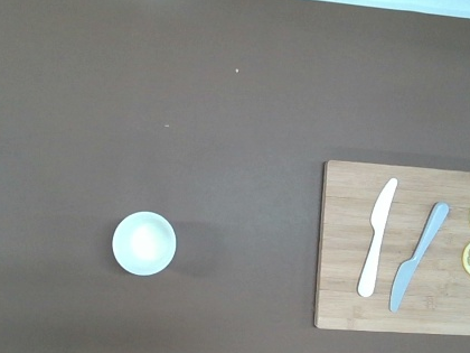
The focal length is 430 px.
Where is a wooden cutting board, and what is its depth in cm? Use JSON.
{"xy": [450, 302], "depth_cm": 63.1}
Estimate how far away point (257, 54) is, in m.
0.618
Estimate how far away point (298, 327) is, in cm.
61.8
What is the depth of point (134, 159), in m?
0.602
